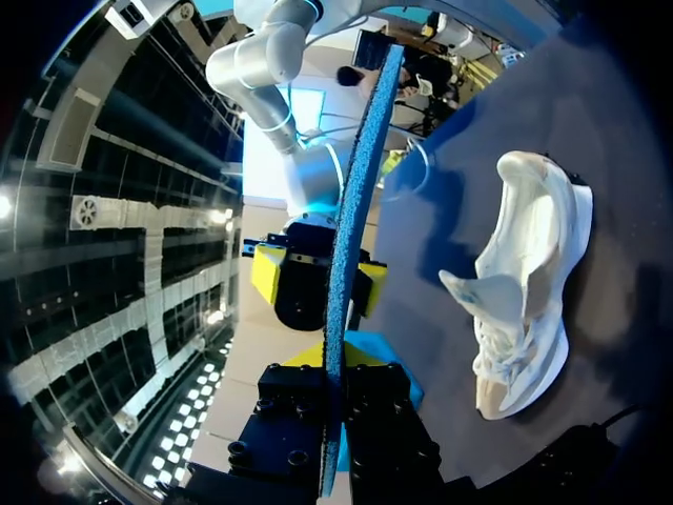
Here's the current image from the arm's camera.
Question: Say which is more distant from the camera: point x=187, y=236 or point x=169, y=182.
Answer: point x=187, y=236

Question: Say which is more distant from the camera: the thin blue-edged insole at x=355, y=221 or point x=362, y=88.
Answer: point x=362, y=88

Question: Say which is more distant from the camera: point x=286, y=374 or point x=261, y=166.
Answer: point x=261, y=166

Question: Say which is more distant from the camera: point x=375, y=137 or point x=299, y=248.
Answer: point x=299, y=248

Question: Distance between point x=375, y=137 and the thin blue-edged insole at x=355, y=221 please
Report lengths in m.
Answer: 0.029 m

